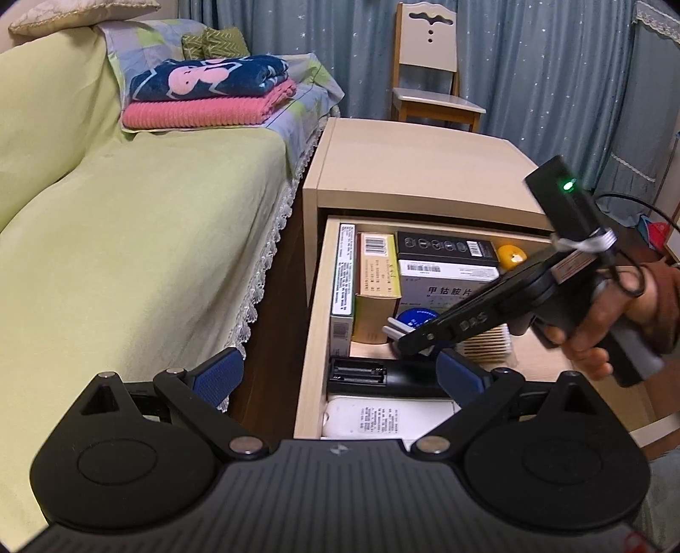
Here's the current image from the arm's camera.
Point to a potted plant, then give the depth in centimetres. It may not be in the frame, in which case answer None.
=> None
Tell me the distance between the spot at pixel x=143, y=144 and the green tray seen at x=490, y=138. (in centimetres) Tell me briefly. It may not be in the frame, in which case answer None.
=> None
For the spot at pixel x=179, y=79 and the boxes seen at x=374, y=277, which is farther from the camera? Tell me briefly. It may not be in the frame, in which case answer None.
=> Probably the spot at pixel x=179, y=79.
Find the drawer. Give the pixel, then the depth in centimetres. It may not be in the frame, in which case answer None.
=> x=317, y=323, 25.9 centimetres
